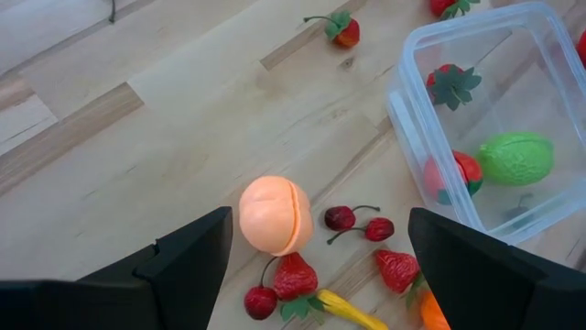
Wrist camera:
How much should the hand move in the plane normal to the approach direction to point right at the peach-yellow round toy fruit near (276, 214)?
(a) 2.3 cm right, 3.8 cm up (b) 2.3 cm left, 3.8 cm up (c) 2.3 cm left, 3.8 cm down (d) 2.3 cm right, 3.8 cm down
(c) 2.3 cm left, 3.8 cm down

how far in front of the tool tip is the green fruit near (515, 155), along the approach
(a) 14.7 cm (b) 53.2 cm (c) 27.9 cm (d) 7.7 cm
(a) 14.7 cm

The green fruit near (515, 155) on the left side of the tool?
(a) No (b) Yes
(a) No

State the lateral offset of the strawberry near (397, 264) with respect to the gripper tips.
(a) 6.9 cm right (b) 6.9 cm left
(a) 6.9 cm right

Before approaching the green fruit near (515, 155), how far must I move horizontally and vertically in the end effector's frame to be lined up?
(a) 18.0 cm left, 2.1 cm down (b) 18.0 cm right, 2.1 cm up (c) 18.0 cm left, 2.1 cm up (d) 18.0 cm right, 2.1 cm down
(d) 18.0 cm right, 2.1 cm down

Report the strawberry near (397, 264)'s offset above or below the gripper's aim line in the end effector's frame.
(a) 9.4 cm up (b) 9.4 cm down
(b) 9.4 cm down

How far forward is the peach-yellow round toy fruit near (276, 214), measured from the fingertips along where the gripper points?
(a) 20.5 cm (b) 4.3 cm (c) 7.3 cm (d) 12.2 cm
(c) 7.3 cm

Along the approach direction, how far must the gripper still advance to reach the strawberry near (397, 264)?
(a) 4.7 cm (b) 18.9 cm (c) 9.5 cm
(c) 9.5 cm

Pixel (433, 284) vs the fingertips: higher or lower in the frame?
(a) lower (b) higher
(a) lower

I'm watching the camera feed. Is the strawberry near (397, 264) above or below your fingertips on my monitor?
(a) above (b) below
(b) below

